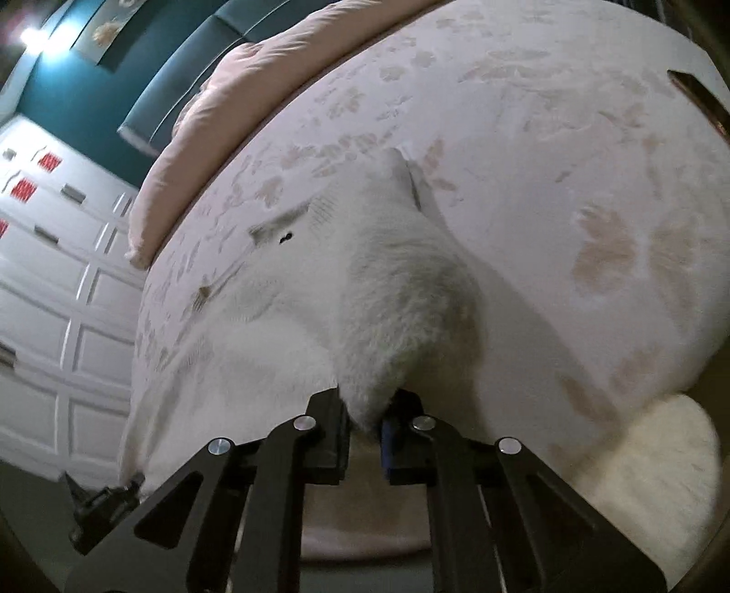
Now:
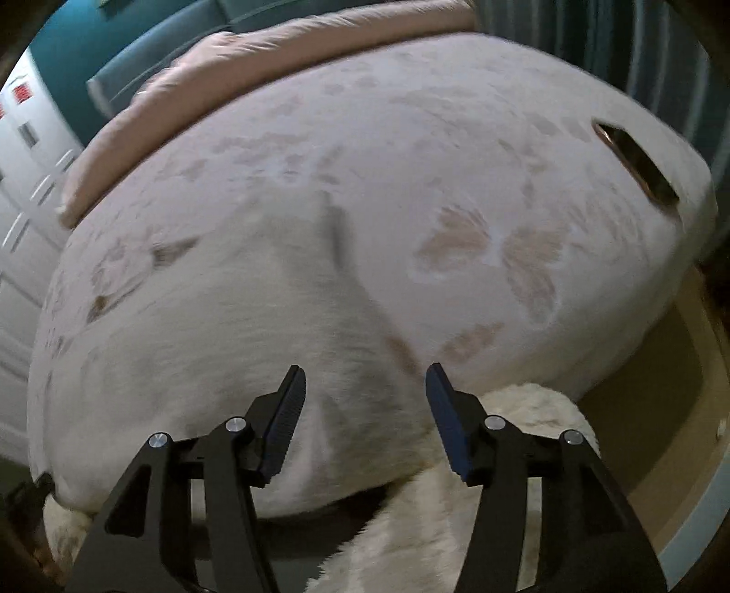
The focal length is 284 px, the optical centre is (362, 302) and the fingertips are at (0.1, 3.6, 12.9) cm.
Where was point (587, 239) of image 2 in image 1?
[711, 231]
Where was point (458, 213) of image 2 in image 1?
[599, 216]
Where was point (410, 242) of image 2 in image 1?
[566, 261]
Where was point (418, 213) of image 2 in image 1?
[561, 221]
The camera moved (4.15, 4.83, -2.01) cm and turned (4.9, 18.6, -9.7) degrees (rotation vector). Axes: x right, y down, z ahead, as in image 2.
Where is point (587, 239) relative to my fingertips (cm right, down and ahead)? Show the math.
Match in image 1: (711, 231)
Lens distortion: too large to triangulate
Estimated depth ≈ 17.1 cm
Right of the camera ≈ 18.2 cm
Down from the camera ≈ -5.1 cm
Offset = (right, down, depth) - fingertips = (18.2, -5.1, 17.1) - (0.1, 3.6, 12.9) = (18.1, -8.7, 4.2) cm
If I closed now, would that point be between the fingertips? no
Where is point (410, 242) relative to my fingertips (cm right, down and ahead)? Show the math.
Match in image 1: (566, 261)
Lens distortion: noticeable, but triangulation still works here
Corrected for the turn = (566, 261) rotated by (-4.9, -18.6, 9.7) degrees = (450, 312)
Parallax in y = 312 - 242 = 70 px
Pixels from centre = 312 - 302 = 10 px
Depth = (focal length · move down - pixels from centre · move ahead) / parallax = (284 · 4.83 - 10 · (-2.01)) / 70 = (1371.72 - (-20.1)) / 70 = 1391.82 / 70 = 19.9 cm
Right of the camera ≈ 3.5 cm
Down from the camera ≈ -4.3 cm
Offset = (right, down, depth) - fingertips = (3.5, -4.3, 19.9) - (0.1, 3.6, 12.9) = (3.4, -7.9, 7.0) cm
If I closed now, would that point be between the fingertips? no
